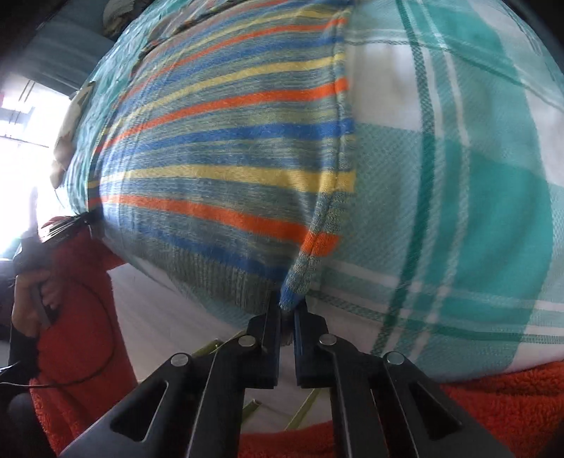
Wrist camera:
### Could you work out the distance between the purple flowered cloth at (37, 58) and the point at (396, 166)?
No purple flowered cloth in view, so I can't say.

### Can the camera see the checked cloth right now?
yep

